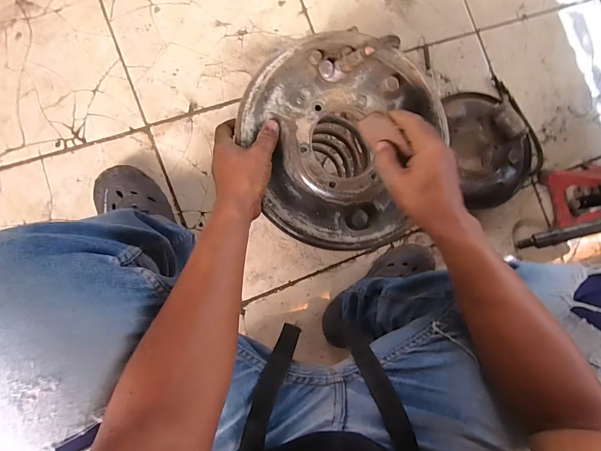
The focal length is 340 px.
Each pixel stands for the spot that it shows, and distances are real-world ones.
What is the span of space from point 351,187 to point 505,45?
2.384ft

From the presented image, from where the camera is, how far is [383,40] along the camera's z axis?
1.267 feet

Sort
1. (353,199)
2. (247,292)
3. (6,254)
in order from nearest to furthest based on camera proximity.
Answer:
(6,254)
(353,199)
(247,292)

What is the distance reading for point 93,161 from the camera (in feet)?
2.261

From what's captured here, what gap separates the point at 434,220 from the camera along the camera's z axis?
1.093 feet

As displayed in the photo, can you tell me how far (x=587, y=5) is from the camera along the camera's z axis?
0.852 meters

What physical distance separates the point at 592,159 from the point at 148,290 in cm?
106.4

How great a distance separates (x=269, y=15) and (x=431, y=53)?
387 mm

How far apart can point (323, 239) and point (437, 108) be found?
0.227m

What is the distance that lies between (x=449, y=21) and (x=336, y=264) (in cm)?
64.7

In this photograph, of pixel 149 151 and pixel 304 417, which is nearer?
pixel 304 417

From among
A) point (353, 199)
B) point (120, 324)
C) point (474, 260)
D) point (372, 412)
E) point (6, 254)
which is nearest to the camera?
point (6, 254)

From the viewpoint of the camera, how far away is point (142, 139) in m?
0.702

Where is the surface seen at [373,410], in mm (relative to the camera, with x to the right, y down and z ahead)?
(80, 202, 363)

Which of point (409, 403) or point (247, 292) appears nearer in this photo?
point (409, 403)

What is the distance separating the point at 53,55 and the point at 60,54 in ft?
0.038

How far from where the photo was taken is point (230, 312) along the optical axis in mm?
317

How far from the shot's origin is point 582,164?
32.46 inches

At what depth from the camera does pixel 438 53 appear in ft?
2.586

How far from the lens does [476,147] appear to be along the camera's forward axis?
777mm

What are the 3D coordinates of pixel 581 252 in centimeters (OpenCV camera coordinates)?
(71.5, 7.0, 81.2)

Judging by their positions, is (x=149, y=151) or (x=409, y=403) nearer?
(x=409, y=403)

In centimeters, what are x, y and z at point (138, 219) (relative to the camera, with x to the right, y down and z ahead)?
(-24.4, -1.0, 52.6)
